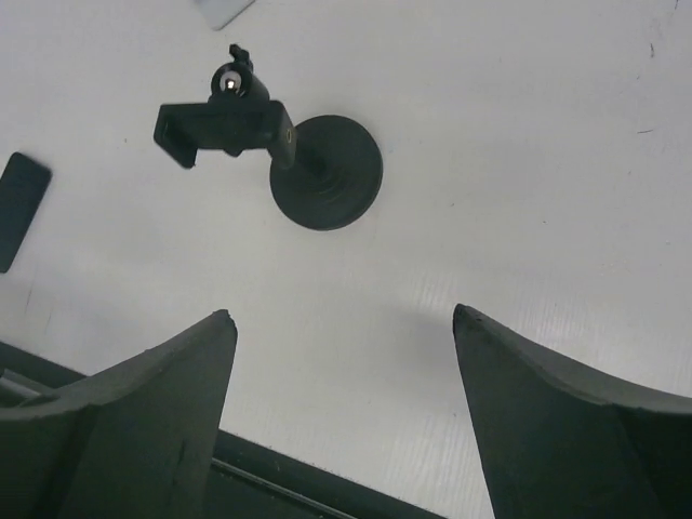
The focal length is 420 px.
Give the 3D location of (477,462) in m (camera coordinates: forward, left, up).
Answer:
(0.345, -0.107, -0.162)

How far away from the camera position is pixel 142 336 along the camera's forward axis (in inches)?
17.88

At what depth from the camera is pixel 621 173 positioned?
338mm

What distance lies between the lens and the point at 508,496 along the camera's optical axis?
99 mm

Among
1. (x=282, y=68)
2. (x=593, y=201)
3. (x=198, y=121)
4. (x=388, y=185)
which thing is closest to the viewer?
(x=198, y=121)

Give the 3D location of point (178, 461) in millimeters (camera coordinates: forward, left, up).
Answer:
(98, 39, -46)

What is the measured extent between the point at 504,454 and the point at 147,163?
48.8 cm

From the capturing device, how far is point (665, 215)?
1.067 ft

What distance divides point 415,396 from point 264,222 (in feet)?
0.725

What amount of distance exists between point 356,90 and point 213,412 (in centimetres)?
36.5

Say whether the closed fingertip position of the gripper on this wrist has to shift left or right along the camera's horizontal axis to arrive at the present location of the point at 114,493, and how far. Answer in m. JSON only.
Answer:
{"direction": "left", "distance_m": 0.039}

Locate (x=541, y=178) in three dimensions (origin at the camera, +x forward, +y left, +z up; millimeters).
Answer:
(355, -164, 73)

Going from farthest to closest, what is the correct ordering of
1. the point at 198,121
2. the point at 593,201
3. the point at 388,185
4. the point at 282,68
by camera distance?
the point at 282,68
the point at 388,185
the point at 593,201
the point at 198,121

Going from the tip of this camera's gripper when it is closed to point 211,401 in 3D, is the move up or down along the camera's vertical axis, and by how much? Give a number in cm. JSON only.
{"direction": "down", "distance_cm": 2.2}

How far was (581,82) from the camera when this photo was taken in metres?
0.355

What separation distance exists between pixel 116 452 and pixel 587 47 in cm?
43.4

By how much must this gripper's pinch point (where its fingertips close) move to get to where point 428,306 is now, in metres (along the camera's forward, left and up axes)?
(0.221, -0.073, -0.019)

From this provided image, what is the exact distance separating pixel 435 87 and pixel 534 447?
0.371 metres

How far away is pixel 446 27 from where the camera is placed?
1.295ft

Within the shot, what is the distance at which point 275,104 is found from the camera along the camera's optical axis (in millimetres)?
224

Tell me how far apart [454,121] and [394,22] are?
0.123 meters

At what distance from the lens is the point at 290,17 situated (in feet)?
1.460

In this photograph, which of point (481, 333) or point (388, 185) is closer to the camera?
point (481, 333)

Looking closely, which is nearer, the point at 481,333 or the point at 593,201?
the point at 481,333

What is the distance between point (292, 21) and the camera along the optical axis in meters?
0.444

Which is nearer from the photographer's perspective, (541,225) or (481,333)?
(481,333)

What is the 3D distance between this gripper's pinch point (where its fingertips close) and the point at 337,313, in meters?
0.245
